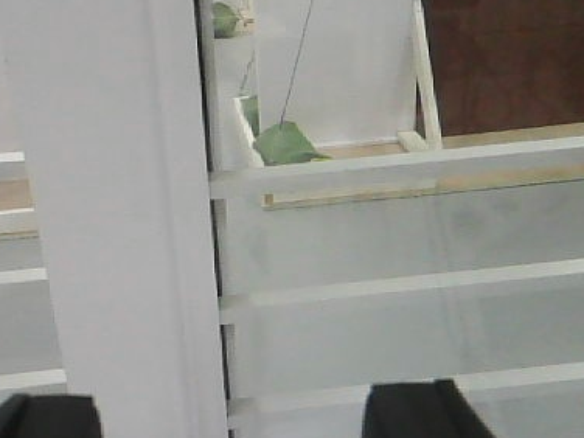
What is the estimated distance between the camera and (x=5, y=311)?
37.9 cm

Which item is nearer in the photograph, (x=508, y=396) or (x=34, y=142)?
(x=34, y=142)

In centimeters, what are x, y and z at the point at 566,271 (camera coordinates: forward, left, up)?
(40.5, -13.9, -2.7)

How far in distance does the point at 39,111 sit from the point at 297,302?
153 millimetres

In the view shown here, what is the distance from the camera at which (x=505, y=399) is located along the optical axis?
43.8 centimetres

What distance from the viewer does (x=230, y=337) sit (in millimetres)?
395

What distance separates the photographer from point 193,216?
35.7 cm

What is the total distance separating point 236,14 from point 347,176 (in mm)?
97

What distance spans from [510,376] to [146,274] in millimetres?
207

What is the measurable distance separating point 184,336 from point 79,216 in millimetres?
82

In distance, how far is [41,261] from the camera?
0.369 meters

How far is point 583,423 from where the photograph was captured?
45.4 cm

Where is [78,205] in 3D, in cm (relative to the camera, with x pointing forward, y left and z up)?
(34.9, 9.8, 0.6)

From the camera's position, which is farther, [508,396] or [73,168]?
[508,396]

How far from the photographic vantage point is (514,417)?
17.63 inches

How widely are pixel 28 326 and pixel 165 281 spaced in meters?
0.077

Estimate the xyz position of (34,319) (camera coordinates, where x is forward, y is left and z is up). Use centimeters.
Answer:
(38.0, 13.0, -5.1)

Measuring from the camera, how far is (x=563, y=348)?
0.429m

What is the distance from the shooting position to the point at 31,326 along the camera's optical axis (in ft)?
1.255

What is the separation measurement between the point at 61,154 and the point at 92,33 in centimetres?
5.6
